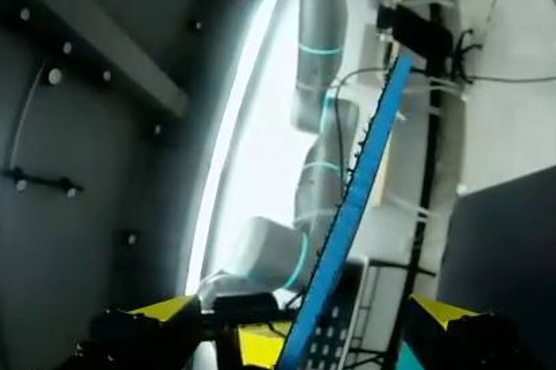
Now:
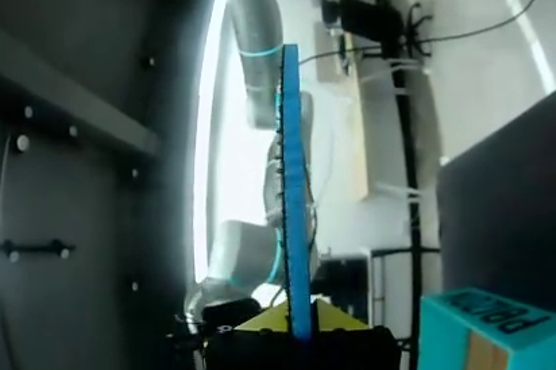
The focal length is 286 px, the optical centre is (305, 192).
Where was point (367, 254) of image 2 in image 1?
[365, 262]
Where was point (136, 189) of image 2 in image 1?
[155, 145]
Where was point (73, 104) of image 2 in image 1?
[112, 51]
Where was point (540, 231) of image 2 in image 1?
[538, 281]
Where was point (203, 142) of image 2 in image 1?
[231, 115]
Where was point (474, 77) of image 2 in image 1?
[509, 116]
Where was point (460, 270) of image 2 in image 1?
[453, 299]
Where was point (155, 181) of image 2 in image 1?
[175, 142]
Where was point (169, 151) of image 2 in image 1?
[194, 117]
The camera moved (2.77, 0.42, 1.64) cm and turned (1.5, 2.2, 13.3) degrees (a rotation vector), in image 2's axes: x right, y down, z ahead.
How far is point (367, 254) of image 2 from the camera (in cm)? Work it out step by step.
Same point in image 1: (365, 262)
Lens distortion: small
Without the rotation = (365, 262) rotated by (-1.5, -2.2, -13.3) degrees = (369, 255)
Parallax in x = 369 - 367 = 2 px, too small to triangulate
Estimated depth ≈ 275.3 cm
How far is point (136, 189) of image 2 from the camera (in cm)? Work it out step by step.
Same point in image 1: (155, 145)
Lens distortion: too large to triangulate
Estimated depth ≈ 294.7 cm
